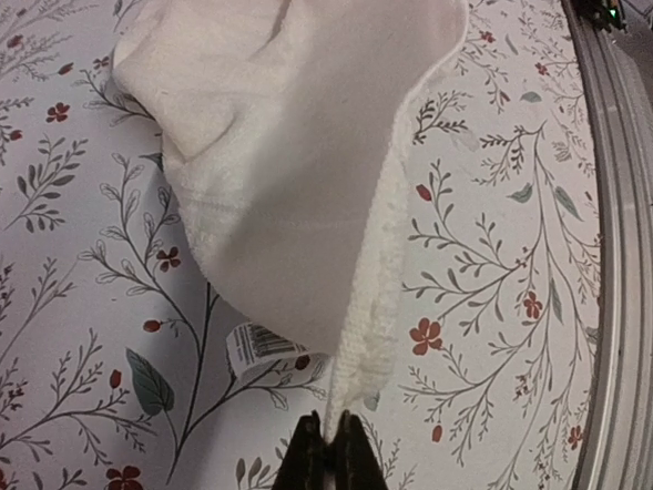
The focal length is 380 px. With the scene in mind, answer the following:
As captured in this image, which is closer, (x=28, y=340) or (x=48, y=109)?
(x=28, y=340)

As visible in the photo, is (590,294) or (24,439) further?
(590,294)

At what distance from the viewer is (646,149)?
30.4cm

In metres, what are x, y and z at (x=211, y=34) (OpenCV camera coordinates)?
(-0.076, -0.138, 0.216)

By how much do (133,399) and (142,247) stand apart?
0.072 m

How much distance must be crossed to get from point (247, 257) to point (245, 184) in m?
0.037

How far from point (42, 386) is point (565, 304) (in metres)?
0.301

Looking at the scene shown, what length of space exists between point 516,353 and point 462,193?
10.1 cm

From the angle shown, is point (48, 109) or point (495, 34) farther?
point (495, 34)

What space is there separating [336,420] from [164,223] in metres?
0.134

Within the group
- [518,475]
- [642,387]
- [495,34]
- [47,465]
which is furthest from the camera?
[495,34]

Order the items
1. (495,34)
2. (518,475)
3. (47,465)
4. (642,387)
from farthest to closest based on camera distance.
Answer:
(495,34) > (642,387) > (518,475) > (47,465)

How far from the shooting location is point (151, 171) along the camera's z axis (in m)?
0.183

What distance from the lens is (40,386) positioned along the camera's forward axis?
0.446ft

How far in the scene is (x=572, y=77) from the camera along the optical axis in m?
0.307

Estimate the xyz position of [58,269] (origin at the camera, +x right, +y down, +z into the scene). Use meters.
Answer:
(-0.133, 0.013, 0.156)

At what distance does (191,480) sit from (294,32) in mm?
266

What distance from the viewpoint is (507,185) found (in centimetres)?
23.1

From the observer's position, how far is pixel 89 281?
15.8 cm

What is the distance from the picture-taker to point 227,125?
0.178 metres

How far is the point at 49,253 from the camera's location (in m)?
0.157

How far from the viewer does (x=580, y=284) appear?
219mm

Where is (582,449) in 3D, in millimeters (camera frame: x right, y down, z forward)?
(164, 132, 180)
